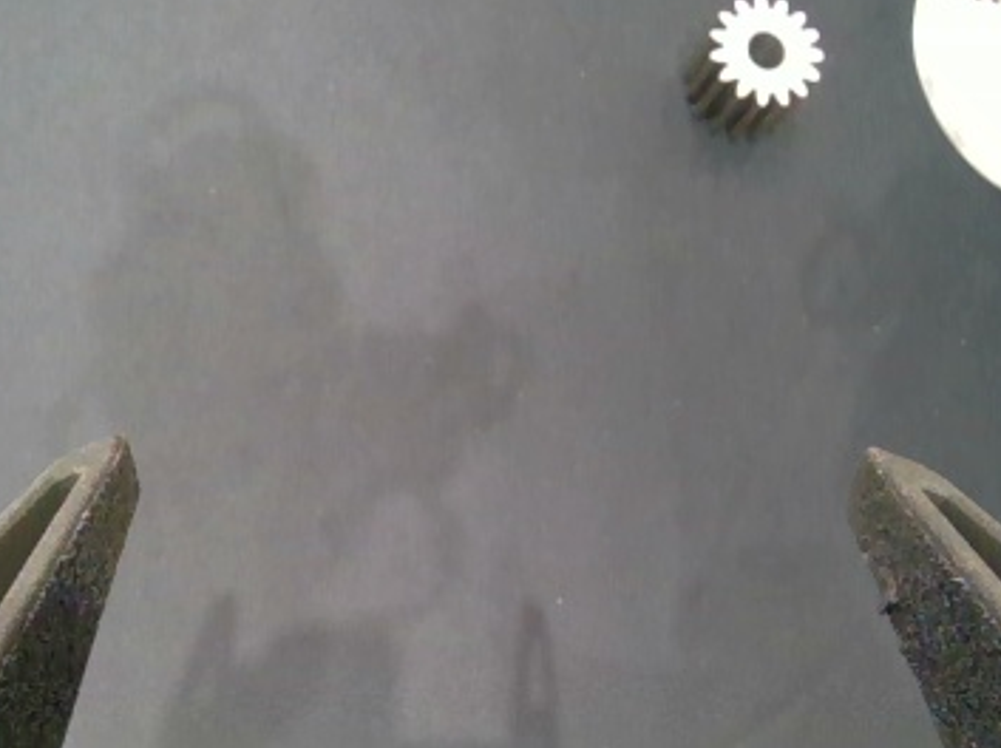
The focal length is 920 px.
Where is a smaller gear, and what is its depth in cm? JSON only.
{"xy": [747, 77], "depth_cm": 33.0}
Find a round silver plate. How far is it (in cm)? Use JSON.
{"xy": [999, 103], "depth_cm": 36.5}
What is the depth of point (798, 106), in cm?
35.4
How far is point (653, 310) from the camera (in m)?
0.342
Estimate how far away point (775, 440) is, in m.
0.342
